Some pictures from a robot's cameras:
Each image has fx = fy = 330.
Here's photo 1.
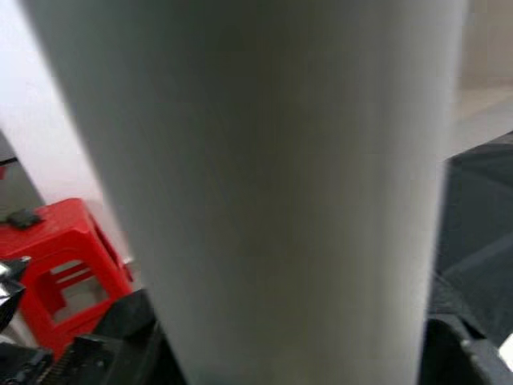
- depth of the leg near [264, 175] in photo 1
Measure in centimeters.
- 4.4 cm
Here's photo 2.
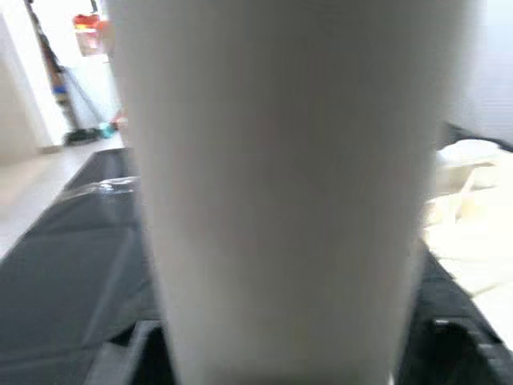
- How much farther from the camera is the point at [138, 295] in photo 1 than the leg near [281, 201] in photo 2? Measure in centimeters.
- 2.3 cm
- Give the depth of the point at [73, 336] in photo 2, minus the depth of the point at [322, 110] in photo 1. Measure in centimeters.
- 23.5 cm
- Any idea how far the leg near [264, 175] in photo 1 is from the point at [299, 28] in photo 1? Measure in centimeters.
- 1.8 cm
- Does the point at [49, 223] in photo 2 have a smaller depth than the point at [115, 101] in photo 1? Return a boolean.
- false
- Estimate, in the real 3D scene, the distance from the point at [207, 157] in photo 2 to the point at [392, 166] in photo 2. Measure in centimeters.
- 2.7 cm
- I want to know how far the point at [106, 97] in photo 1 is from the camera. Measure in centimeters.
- 4.3 cm
